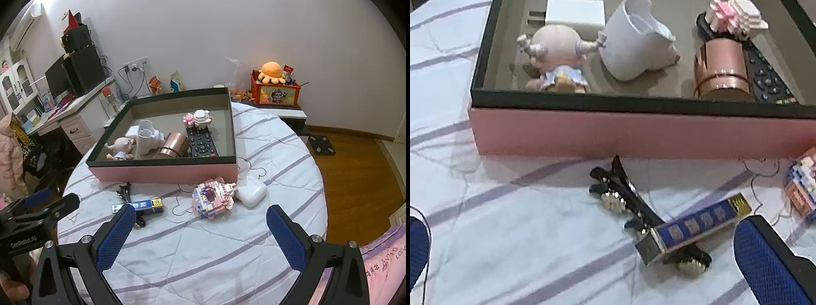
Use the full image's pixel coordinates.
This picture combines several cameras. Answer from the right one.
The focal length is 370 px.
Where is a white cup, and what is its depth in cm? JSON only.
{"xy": [635, 45], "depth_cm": 25.4}
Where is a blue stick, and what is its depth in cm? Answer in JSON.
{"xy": [698, 227], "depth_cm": 18.8}
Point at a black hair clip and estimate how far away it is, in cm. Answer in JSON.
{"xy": [617, 197], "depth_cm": 21.6}
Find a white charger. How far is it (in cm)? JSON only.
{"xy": [575, 12], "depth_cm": 30.0}
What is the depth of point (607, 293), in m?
0.185
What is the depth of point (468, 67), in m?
0.283
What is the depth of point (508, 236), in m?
0.201
